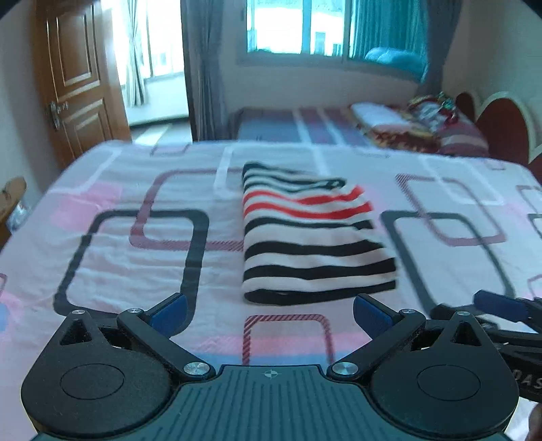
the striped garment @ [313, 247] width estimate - 19.4 cm
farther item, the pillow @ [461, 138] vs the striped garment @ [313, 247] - The pillow
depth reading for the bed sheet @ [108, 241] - 38.9 cm
